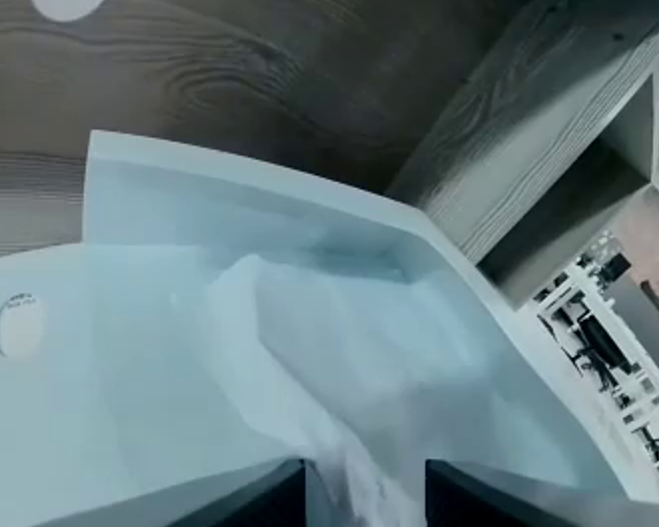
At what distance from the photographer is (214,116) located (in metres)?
0.216

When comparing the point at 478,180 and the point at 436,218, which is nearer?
the point at 478,180

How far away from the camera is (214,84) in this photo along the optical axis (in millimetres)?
200

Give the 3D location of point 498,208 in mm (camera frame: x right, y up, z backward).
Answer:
(138, 50, -230)

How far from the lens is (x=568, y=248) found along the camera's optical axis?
1.214 ft

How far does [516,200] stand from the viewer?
0.220 metres

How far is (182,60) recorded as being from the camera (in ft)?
0.592

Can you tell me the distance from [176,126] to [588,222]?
498 millimetres

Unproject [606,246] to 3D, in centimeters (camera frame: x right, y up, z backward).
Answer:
(214.8, 22.7, -183.9)

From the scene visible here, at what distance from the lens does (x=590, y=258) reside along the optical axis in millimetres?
1898

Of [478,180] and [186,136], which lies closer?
[186,136]

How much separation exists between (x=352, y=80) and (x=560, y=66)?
16.8cm

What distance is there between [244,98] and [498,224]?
22.1 centimetres

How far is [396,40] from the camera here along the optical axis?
8.59 inches

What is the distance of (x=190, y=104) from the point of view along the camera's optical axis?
203 mm

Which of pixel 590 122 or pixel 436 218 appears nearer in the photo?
pixel 590 122

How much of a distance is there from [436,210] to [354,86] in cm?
13.0

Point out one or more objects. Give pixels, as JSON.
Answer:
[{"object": "creased paper", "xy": [330, 406]}, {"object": "folder", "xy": [108, 376]}]
